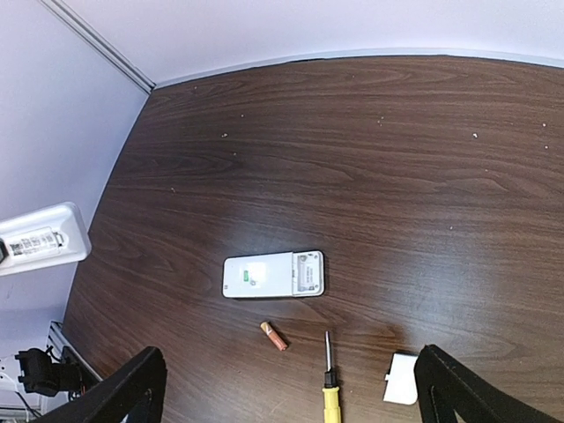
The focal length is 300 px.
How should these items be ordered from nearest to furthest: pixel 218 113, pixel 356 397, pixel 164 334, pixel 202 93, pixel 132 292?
pixel 356 397 → pixel 164 334 → pixel 132 292 → pixel 218 113 → pixel 202 93

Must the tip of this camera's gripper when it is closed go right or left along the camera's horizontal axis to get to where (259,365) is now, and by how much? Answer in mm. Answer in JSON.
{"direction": "left", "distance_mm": 36}

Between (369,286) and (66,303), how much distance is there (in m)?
0.754

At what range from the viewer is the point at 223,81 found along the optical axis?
0.603 metres

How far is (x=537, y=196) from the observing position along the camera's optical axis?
0.276 metres

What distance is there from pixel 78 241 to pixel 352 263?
29.1 cm

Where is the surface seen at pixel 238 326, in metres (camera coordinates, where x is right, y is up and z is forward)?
(-0.064, -0.158, 0.380)

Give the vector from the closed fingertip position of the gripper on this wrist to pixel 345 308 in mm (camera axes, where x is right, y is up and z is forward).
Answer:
(67, -62, 242)

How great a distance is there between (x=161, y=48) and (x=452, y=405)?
31.17 inches

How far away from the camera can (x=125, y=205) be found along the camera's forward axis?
58.9 cm

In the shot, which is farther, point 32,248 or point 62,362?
point 62,362

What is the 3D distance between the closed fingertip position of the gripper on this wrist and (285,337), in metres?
0.277

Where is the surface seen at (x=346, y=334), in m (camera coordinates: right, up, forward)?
(0.070, -0.144, 0.321)

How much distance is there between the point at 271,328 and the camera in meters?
0.359

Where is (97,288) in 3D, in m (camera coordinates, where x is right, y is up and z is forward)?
(-0.406, -0.170, 0.540)

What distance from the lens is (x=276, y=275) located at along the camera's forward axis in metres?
0.367

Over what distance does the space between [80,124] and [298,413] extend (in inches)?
30.82

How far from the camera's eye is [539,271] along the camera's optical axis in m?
0.248

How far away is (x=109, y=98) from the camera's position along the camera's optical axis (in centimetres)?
68.6

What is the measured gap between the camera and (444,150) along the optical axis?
35.0 cm

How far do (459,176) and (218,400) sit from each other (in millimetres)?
437

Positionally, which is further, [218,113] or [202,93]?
[202,93]

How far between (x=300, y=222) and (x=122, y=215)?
41.7 centimetres

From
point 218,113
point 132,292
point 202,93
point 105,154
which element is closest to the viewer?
point 132,292

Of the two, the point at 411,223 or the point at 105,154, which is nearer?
the point at 411,223

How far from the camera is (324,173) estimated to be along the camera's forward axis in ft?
1.353

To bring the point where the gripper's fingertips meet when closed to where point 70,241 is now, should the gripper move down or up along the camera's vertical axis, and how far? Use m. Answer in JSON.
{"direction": "up", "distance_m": 0.030}
